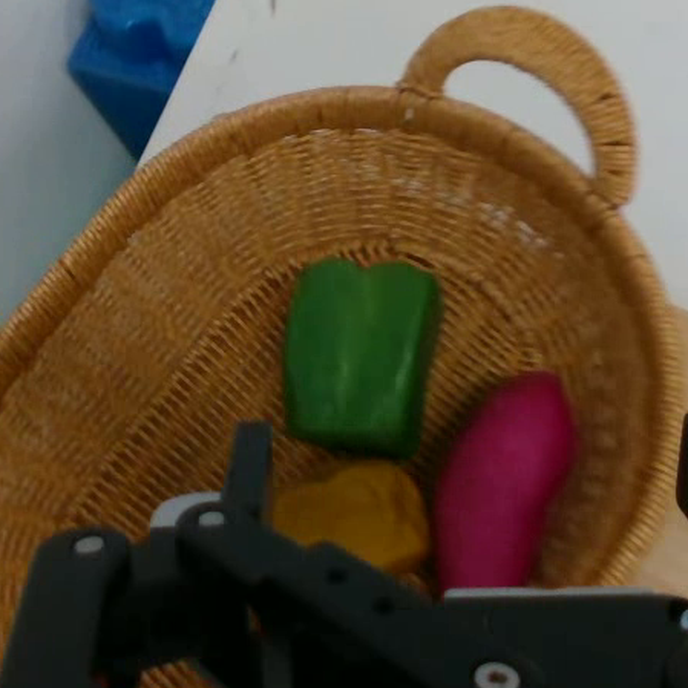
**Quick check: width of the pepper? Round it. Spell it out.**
six centimetres

